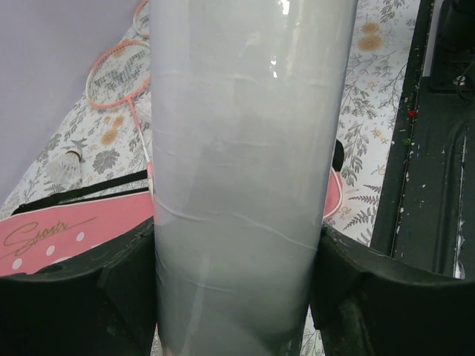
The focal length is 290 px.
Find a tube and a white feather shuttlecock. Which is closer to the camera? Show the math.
Tube: pixel (248, 72), depth ≈ 7.1 cm
White feather shuttlecock: pixel (63, 170), depth ≈ 59.7 cm
Depths: 7.1 < 59.7
Closer: tube
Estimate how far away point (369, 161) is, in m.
0.399
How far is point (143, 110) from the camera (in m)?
0.608
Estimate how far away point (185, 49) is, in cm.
7.2
